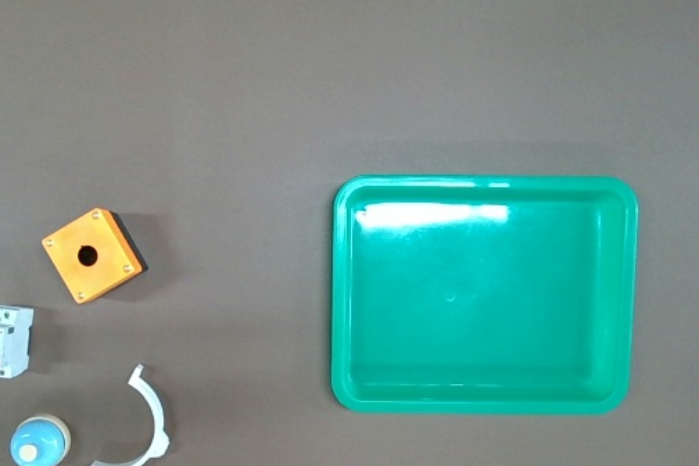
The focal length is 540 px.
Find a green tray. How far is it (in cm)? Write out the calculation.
Pixel: (484, 289)
Edges: (333, 292), (633, 296)
Size in the image = sqrt((633 - 333)**2 + (296 - 292)**2) = 300 px
Actual size ~ 33.4 cm
Depth = focal length * actual size / size in the image = 540 * 33.4 / 300 = 60.1 cm
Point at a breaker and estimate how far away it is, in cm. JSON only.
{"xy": [0, 337], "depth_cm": 57.1}
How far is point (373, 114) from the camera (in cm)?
60.9
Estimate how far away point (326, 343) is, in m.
0.629
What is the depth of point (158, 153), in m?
0.617
